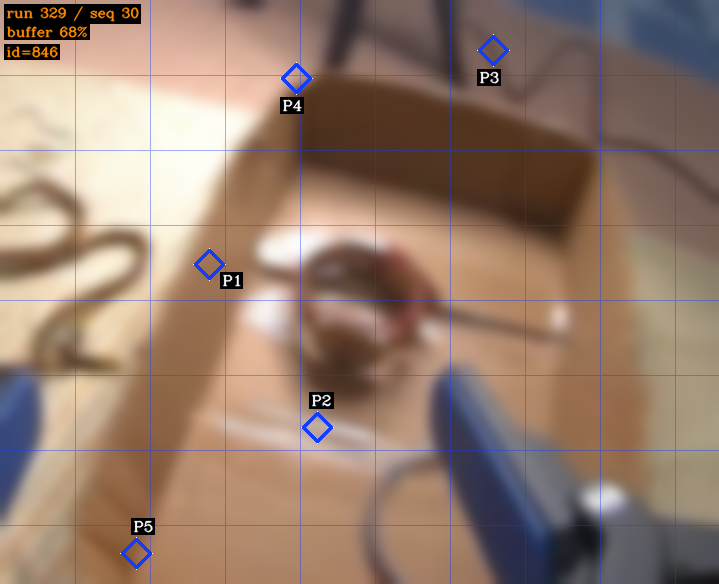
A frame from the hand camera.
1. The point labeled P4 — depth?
404 mm
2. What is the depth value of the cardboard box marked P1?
242 mm
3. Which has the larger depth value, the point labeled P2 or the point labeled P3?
the point labeled P3
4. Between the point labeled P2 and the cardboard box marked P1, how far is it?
80 mm
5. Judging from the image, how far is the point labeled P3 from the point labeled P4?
167 mm
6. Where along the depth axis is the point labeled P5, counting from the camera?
208 mm
